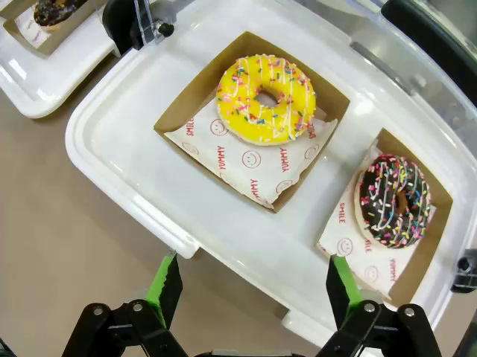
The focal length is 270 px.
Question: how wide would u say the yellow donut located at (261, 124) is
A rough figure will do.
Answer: The yellow donut located at (261, 124) is approximately 9 cm in width.

